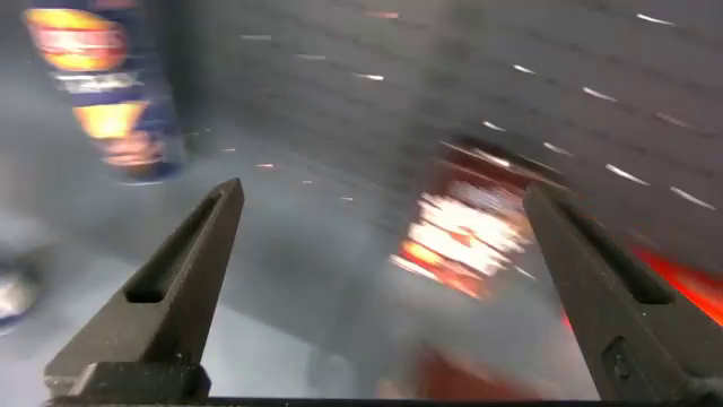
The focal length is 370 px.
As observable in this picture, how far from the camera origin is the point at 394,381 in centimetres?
32.8

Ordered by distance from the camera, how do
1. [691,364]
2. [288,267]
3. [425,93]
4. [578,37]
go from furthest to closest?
[288,267]
[425,93]
[578,37]
[691,364]

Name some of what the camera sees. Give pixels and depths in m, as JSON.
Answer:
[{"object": "brown box", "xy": [475, 226], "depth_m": 0.340}, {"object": "blue can", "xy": [107, 92], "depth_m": 0.329}]

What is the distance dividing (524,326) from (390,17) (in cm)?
32.2

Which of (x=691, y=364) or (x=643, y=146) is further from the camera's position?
(x=643, y=146)

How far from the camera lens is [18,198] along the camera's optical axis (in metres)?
0.377

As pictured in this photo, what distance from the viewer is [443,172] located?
32.4 centimetres

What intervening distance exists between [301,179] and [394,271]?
151mm

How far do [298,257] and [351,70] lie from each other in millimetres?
196

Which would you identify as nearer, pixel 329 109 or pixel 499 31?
pixel 499 31

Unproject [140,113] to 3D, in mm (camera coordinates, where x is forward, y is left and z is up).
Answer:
(356, 213, 87)

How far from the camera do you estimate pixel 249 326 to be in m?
0.336

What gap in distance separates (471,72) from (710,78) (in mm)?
162

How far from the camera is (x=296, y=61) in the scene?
13.33 inches

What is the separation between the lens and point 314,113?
0.370 metres

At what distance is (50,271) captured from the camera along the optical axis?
1.099 feet

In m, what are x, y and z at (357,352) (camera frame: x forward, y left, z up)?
(0.338, 0.002, -0.137)

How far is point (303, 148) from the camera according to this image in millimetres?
404
